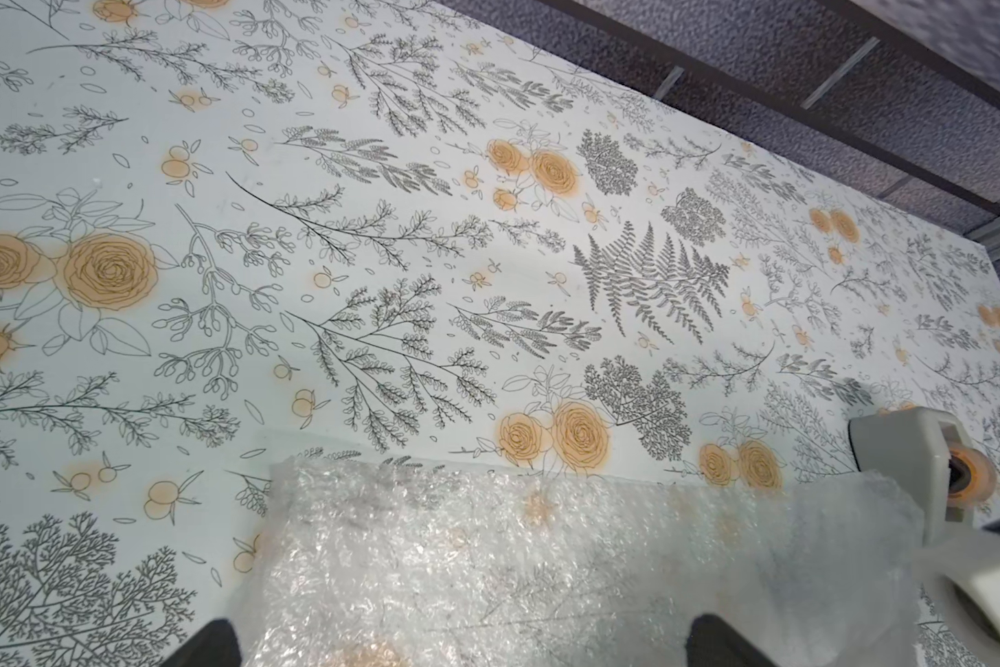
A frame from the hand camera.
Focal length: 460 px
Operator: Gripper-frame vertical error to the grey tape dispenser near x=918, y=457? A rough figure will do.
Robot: down by 11cm
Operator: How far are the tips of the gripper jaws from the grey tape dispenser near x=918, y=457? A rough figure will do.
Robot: 40cm
